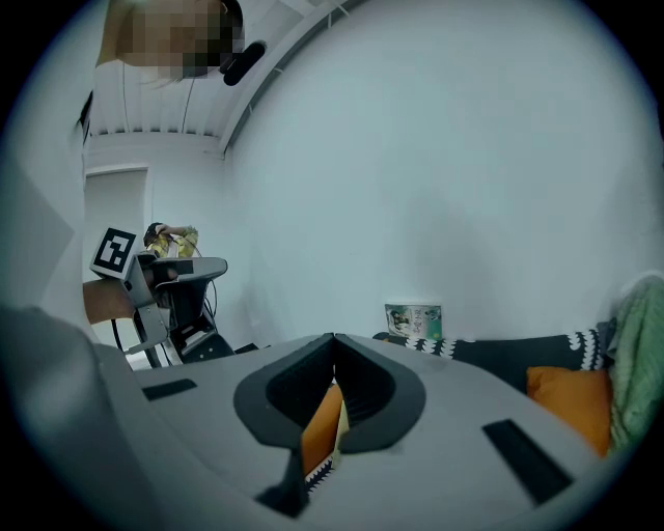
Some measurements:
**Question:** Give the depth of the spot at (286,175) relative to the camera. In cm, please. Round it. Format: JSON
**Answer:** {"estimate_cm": 93}

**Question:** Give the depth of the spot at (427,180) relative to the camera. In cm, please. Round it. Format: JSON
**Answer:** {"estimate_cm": 44}

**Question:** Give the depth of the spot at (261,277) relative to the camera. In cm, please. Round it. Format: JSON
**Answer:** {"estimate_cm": 134}

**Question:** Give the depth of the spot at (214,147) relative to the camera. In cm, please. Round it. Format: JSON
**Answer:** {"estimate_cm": 164}

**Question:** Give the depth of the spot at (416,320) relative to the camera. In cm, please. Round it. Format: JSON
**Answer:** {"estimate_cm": 52}

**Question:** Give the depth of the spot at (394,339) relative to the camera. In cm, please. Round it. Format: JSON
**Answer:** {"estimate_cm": 57}

